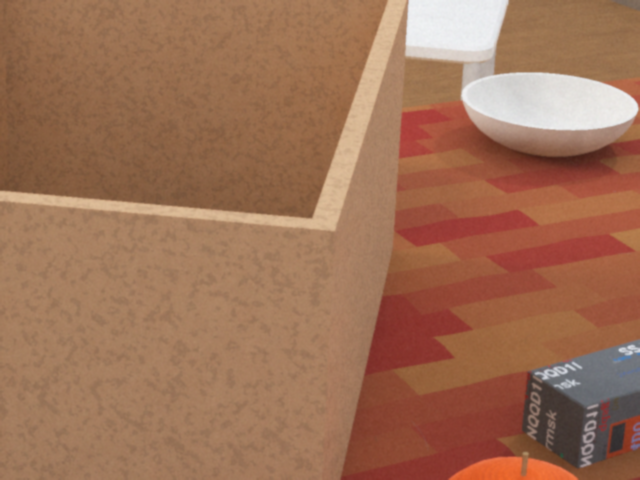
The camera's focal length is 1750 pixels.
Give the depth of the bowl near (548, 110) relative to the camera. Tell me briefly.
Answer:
Close to 53.6 inches.
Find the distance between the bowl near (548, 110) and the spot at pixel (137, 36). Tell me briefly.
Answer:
Approximately 16.0 inches.
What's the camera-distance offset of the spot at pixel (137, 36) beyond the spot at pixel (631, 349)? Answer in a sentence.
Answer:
My estimate is 6.0 inches.
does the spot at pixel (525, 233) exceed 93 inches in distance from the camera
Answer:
Nope.
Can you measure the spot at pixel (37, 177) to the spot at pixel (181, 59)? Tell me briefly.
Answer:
Looks like 5.0 inches.
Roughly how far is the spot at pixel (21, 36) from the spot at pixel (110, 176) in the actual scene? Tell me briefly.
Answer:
Approximately 4.1 inches.
